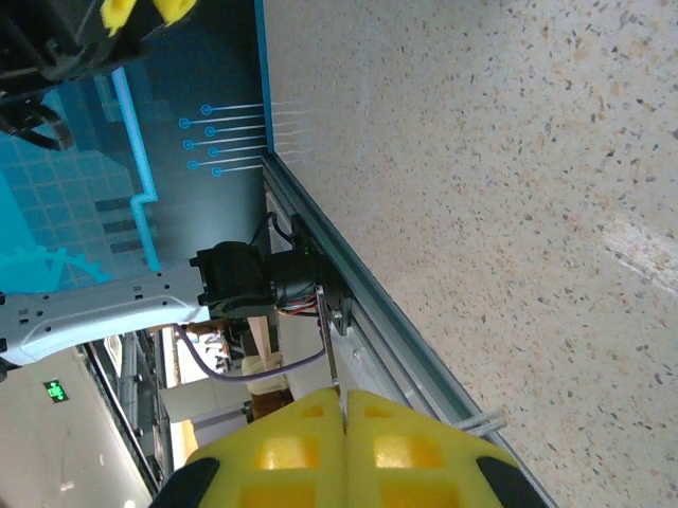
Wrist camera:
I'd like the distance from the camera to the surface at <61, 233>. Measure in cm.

Close to 70.8cm.

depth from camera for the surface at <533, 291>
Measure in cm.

The surface at <533, 291> sits about 20.2cm away.

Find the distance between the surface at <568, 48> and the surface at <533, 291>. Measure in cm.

Around 10.7cm.

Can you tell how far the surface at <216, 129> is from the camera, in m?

About 0.716m.

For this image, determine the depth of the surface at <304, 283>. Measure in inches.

Its depth is about 19.9in.

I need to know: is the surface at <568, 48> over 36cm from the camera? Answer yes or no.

No

